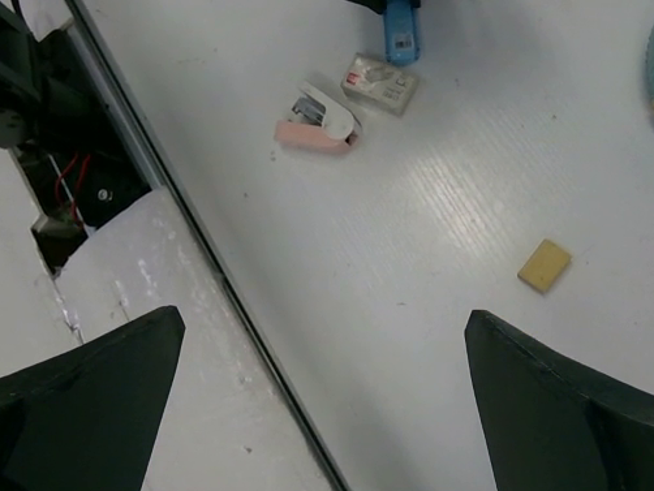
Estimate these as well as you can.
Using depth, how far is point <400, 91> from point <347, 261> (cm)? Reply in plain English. The distance separating point <400, 91> and point <347, 261> is roughly 13.8 cm.
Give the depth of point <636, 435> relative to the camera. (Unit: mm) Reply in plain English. The range from the camera to point <636, 435> is 62 mm.
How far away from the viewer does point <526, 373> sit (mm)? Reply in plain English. The depth of point <526, 373> is 99 mm.
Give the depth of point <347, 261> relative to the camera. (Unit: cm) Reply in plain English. The camera sees point <347, 261> at a depth of 40.8 cm.
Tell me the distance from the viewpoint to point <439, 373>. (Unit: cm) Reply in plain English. In camera coordinates, point <439, 373> has a depth of 37.8 cm.
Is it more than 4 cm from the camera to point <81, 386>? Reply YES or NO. YES
